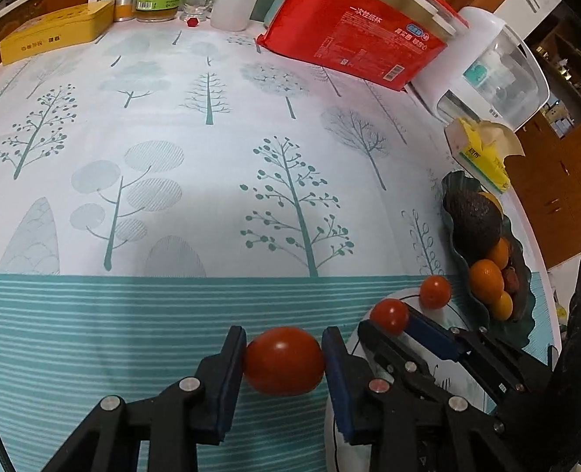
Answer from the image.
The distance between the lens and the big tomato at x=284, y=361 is 0.099 m.
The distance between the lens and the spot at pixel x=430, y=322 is 0.152 m.
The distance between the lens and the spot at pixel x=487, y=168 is 0.358 m.
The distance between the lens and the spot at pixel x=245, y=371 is 0.104 m.
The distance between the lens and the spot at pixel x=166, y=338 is 0.118 m.
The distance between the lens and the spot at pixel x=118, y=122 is 0.167 m.
